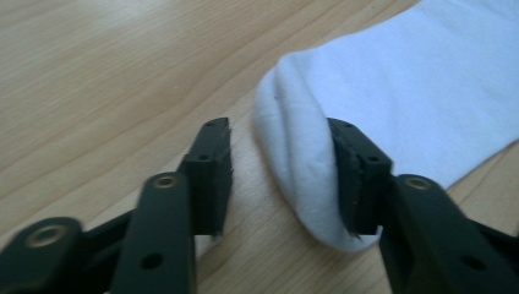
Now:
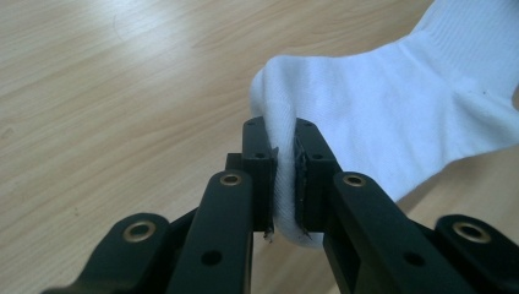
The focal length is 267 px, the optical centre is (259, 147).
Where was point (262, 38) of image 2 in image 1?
out of view
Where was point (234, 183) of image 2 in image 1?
on the gripper
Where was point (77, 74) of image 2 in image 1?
out of view
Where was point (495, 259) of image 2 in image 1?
on the gripper
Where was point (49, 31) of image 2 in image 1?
out of view
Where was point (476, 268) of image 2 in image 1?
on the gripper
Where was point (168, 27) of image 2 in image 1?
out of view
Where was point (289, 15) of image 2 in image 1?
out of view
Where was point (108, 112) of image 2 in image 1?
out of view
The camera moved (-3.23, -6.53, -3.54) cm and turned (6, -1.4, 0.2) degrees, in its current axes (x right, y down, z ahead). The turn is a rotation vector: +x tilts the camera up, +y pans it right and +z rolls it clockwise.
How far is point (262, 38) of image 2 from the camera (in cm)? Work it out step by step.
Match in image 1: out of view, so can't triangulate
Depth by eye ~ 25.0 cm
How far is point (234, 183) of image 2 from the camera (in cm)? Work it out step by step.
Match in image 1: it moves with the camera, so can't triangulate
Depth by eye ~ 7.6 cm
